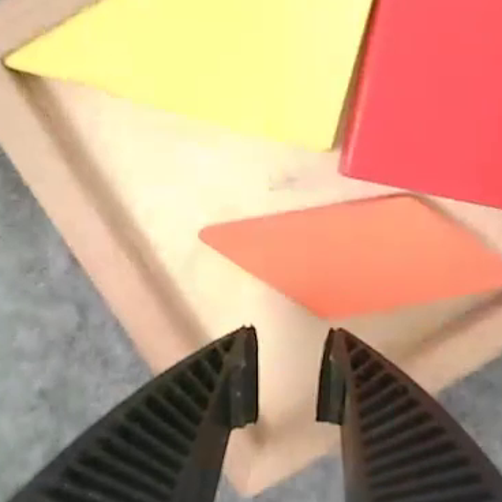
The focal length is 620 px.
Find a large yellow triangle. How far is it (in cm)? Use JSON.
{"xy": [243, 26], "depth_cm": 12.7}
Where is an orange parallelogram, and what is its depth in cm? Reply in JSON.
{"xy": [360, 251], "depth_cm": 14.4}
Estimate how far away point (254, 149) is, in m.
0.140
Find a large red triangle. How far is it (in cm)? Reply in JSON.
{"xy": [461, 86], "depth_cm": 13.3}
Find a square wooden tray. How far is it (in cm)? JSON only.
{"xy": [53, 157], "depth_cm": 13.0}
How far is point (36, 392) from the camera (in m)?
0.150
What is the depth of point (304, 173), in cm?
14.2
